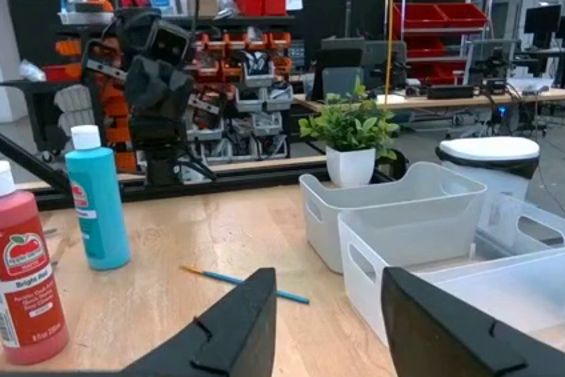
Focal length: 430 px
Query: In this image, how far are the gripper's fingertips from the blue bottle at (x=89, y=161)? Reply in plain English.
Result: Straight-line range from the fingertips to the blue bottle: 412 millimetres.
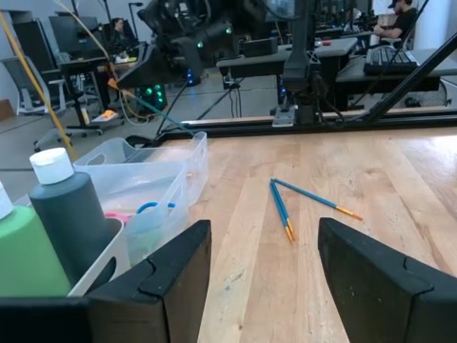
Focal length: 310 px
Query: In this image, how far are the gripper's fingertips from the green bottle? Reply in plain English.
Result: Straight-line range from the fingertips to the green bottle: 180 millimetres.
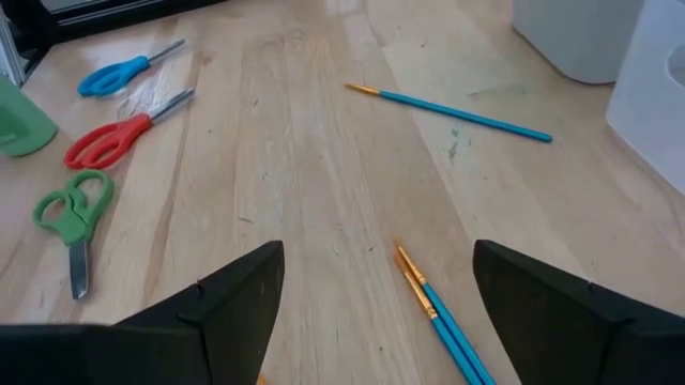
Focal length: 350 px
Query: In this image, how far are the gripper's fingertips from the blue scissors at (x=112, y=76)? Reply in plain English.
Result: Straight-line range from the fingertips to the blue scissors at (x=112, y=76): 405 millimetres.
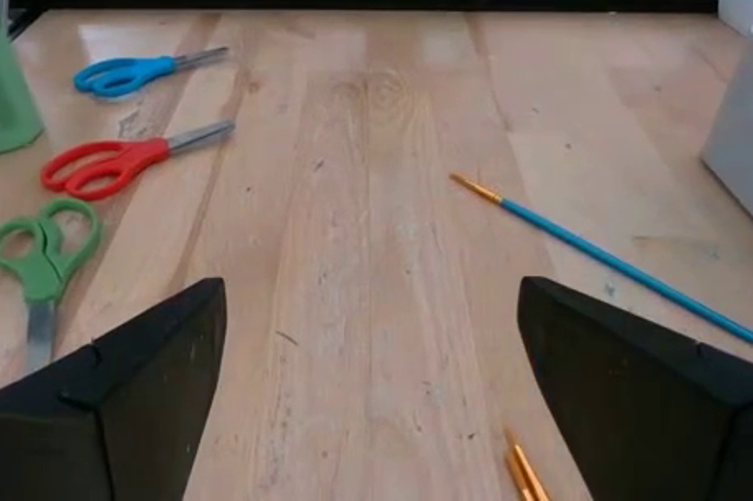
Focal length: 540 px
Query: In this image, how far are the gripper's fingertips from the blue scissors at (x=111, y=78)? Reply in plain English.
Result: Straight-line range from the fingertips to the blue scissors at (x=111, y=78): 373 millimetres.
